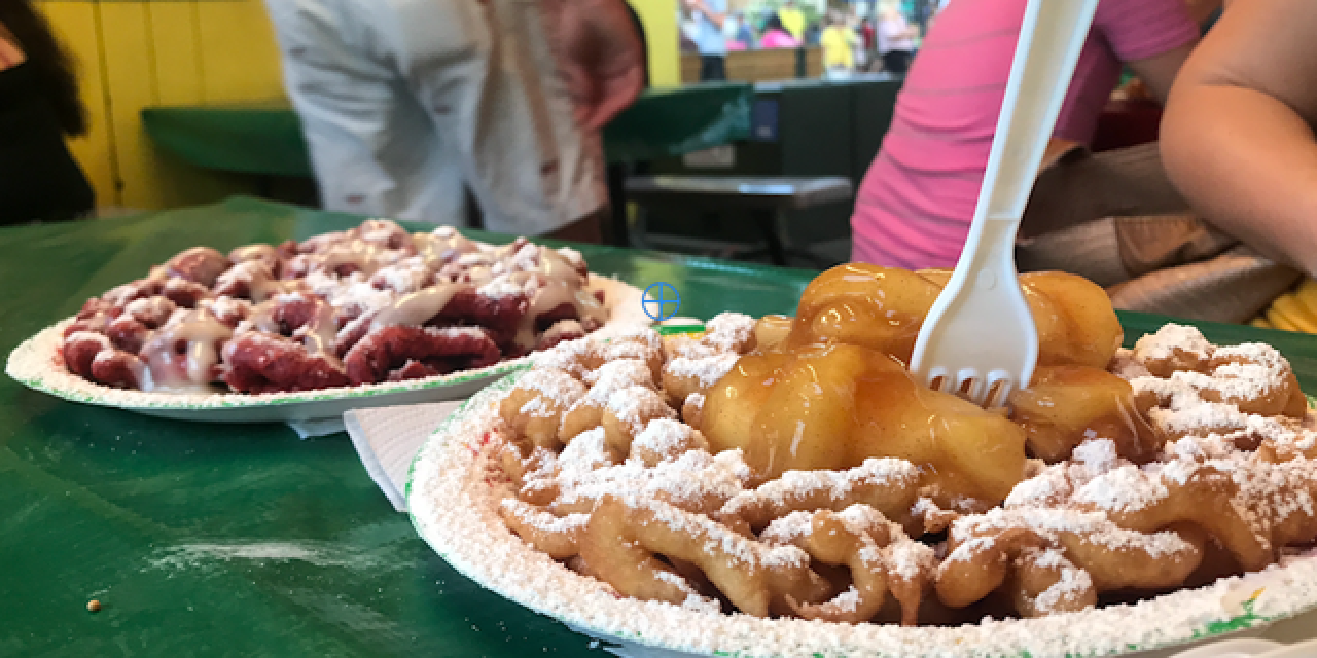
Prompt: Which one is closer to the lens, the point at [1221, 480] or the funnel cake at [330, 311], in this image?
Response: point at [1221, 480]

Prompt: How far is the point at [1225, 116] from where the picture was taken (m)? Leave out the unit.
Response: 0.536

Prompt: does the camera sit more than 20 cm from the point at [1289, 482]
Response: Yes.

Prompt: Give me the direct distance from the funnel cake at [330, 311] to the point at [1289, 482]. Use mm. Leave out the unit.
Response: 316

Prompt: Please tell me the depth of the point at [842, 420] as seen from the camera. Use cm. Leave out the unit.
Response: 37.0

